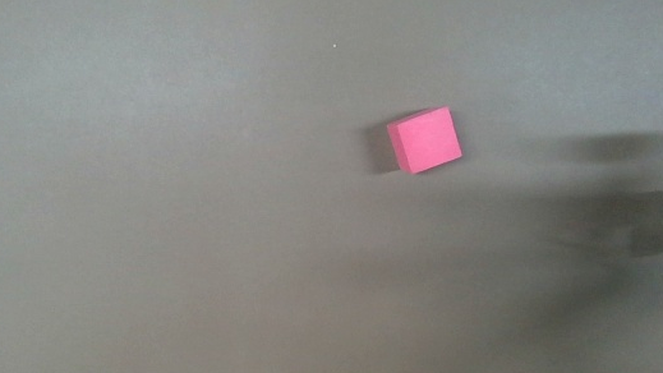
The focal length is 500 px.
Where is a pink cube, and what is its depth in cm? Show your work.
Pixel: (424, 138)
Edges: (395, 150), (453, 131)
Span in pixels = sqrt((453 - 395)**2 + (150 - 131)**2) = 61 px
True span ~ 6.7 cm
Depth = focal length * true span / span in pixels = 500 * 6.7 / 61 = 54.9 cm
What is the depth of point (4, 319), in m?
0.682
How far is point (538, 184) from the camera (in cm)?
61.8
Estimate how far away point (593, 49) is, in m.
0.583
